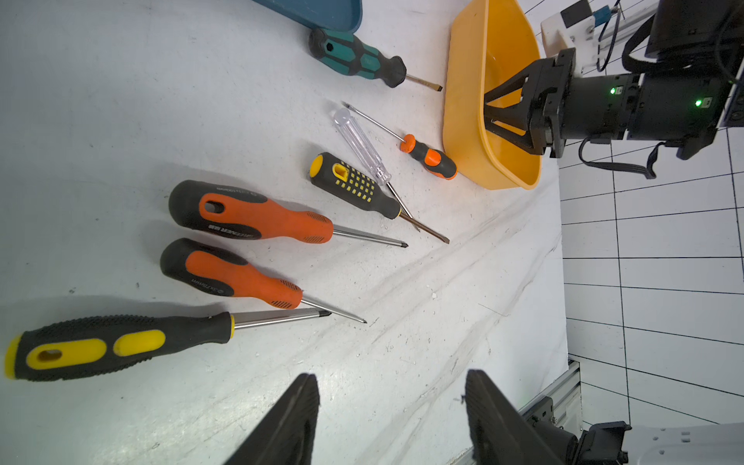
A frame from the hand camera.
Exercise: find the lateral displacement from the fingertips to the large black-and-yellow screwdriver near <120, 346>. Use centimetres. A rough figure will do. Digits only. Count left as positive. Answer: 13
What's the camera depth reading for the large black-and-yellow screwdriver near <120, 346>, in centimetres? A rough figure will do. Digits only. Answer: 13
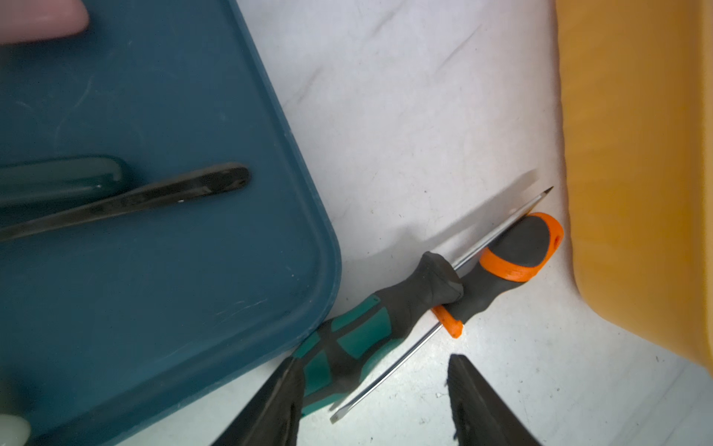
Exercise: find the lateral displacement from the fingertips to the blue tray near <154, 270>. Use centimetres. A rough figure will do. Digits only. Count left as positive. Answer: 9
What's the camera depth reading for the blue tray near <154, 270>, in centimetres? A rough figure will do. Digits only. Answer: 11
